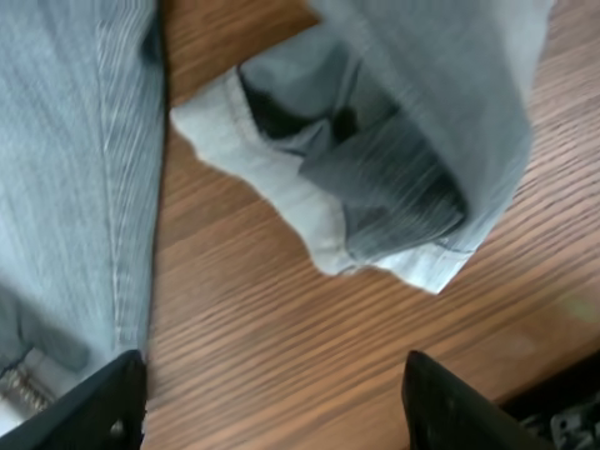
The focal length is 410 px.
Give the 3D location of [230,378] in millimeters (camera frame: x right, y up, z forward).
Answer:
(-45, -99, 260)

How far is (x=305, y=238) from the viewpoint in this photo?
0.23m

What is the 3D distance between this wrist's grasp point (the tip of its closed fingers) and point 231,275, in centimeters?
13.8

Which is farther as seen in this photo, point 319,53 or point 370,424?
point 370,424

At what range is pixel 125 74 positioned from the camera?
0.567ft

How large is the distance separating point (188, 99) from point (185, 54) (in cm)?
1.9

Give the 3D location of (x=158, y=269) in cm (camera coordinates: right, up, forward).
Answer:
(-7.7, -2.4, 21.5)

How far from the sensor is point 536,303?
1.001 ft

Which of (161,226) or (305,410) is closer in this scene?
(161,226)

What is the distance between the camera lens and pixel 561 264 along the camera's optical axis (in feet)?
0.97

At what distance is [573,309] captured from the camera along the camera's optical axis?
31.9 centimetres

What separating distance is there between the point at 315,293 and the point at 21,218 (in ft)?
0.53

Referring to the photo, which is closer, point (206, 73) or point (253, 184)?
point (206, 73)

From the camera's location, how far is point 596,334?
340 mm

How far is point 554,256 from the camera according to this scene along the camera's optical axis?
0.29m

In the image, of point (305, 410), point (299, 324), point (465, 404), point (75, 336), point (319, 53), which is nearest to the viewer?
point (465, 404)

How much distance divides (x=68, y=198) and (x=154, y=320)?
8.3 centimetres

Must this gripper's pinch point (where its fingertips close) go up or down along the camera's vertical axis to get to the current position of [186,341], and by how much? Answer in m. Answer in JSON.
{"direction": "down", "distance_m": 0.036}

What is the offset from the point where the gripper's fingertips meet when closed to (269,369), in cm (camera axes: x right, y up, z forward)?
(-1.4, -6.1, 17.1)

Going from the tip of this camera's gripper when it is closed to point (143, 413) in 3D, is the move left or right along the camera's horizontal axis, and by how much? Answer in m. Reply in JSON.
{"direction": "left", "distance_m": 0.031}

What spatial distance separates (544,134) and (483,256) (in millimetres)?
83

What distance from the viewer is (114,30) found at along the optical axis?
6.50 inches

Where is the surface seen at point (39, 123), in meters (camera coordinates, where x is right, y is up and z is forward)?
(-0.115, 0.045, 0.171)

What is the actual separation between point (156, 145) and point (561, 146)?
0.770 feet

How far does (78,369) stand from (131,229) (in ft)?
0.31

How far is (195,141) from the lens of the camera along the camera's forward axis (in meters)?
0.19

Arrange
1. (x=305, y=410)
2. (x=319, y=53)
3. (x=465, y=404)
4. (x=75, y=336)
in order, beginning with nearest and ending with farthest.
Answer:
(x=465, y=404), (x=319, y=53), (x=75, y=336), (x=305, y=410)
